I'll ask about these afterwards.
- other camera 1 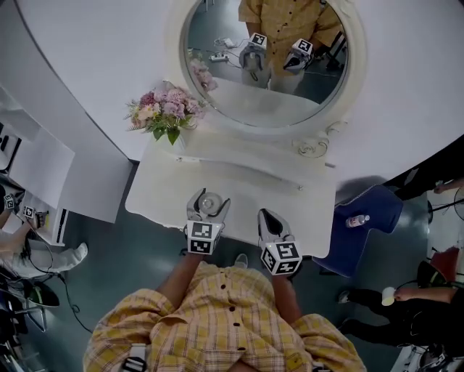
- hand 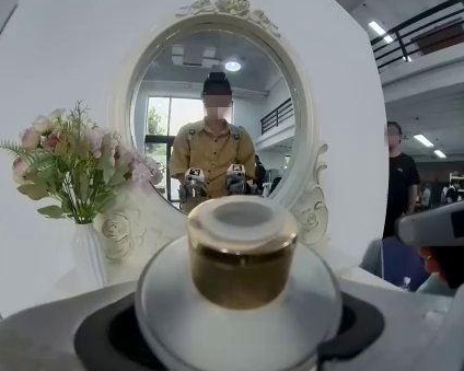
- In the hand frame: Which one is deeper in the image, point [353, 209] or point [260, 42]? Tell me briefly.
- Point [353, 209] lies farther out.
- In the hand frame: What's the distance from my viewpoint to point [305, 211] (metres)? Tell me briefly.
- It's 0.436 meters away.
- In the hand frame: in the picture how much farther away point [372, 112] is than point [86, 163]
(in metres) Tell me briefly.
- Approximately 0.354 meters.
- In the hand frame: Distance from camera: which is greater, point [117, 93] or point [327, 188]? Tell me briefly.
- That would be point [327, 188].
